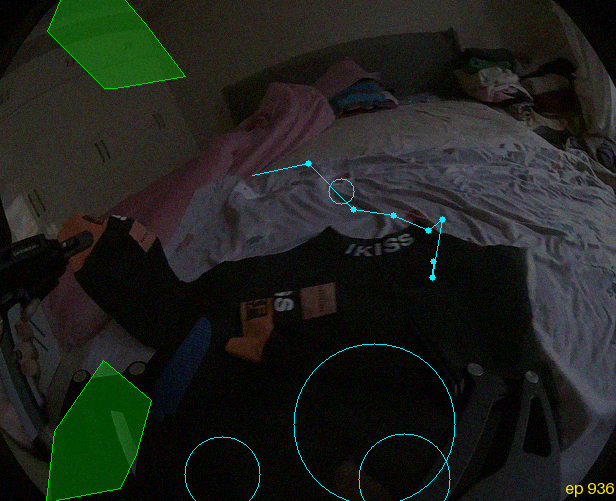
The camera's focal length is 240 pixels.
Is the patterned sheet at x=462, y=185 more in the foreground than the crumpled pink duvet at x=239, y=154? yes
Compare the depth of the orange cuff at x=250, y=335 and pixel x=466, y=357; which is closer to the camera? pixel x=466, y=357
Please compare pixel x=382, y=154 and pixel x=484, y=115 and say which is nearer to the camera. pixel x=382, y=154
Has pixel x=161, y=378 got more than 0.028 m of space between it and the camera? yes
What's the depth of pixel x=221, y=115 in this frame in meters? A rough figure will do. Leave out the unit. 2.11
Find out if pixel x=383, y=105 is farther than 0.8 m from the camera yes
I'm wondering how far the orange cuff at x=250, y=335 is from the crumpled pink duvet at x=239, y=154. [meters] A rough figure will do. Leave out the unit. 0.87
